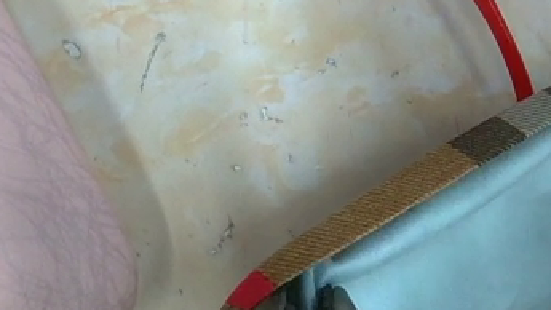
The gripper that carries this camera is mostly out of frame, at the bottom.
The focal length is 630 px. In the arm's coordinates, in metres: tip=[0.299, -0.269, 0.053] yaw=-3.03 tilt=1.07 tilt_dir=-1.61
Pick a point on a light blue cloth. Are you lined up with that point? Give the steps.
Light blue cloth: at (467, 274)
Going straight down, the gripper lands at: (310, 303)
Offset right in the picture ≈ 0.052 m
Offset up in the picture ≈ 0.010 m
Picture right, in the arm's axes = (cos(yaw), sin(yaw)) = (cos(-3.03), sin(-3.03)) = (-0.994, -0.111)
Picture up, in the arm's axes = (-sin(yaw), cos(yaw)) = (0.111, -0.994)
Move = offset right × picture right + offset up × picture up = 0.052 × (-0.994, -0.111) + 0.010 × (0.111, -0.994) = (-0.051, -0.016) m
New position = tip + move = (0.299, -0.269) + (-0.051, -0.016) = (0.248, -0.285) m
Distance to move = √((-0.051)² + (-0.016)²) = 0.053 m
Lined up (within 0.02 m)? 0.053 ≥ 0.02, so no
